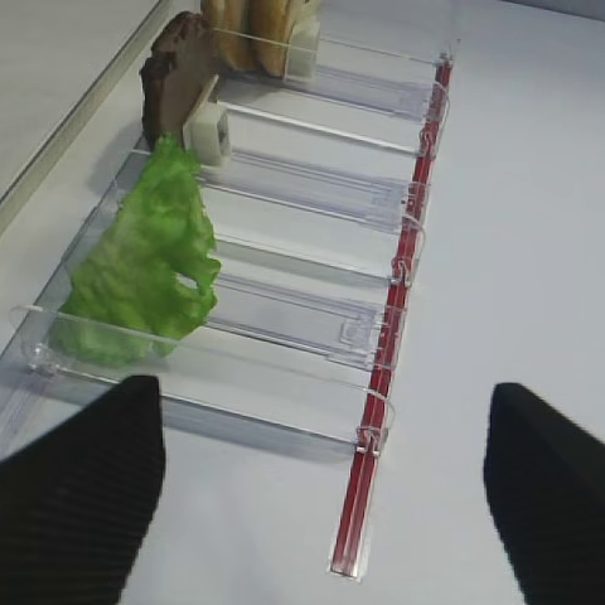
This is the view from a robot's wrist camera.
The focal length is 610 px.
the red strip offset from fingertips: Right 1.6 centimetres, then down 12.0 centimetres, then forward 13.7 centimetres
forward gripper travel left to the lettuce @ (x=146, y=276): 16.0 centimetres
required lateral move for the lettuce @ (x=146, y=276): Left
